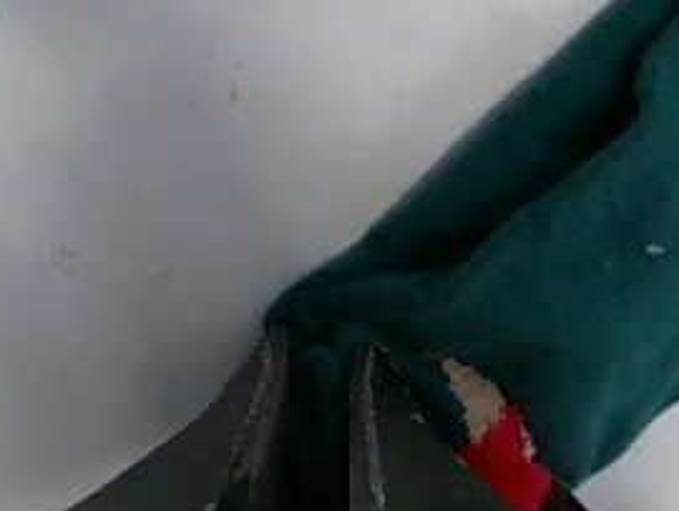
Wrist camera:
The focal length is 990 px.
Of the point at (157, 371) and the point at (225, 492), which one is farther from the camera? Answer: point at (157, 371)
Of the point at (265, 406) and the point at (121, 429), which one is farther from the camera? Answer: point at (121, 429)
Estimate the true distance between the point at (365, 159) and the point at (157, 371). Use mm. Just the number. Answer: 45
